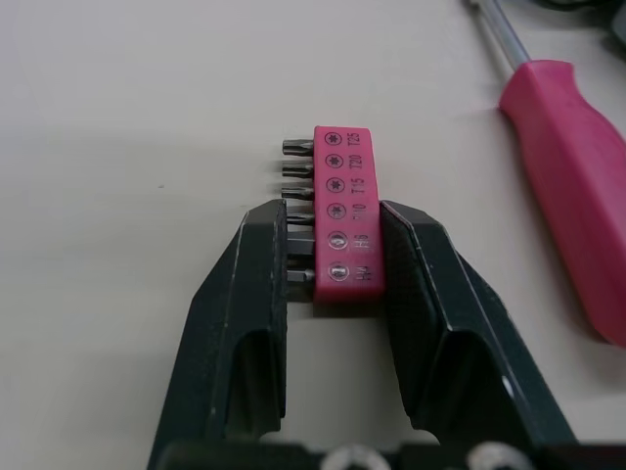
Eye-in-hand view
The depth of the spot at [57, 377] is 8.0 centimeters.
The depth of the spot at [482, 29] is 14.8 centimeters.
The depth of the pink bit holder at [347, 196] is 9.5 centimeters.
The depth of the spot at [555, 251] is 10.2 centimeters.
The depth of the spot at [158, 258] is 9.4 centimeters.
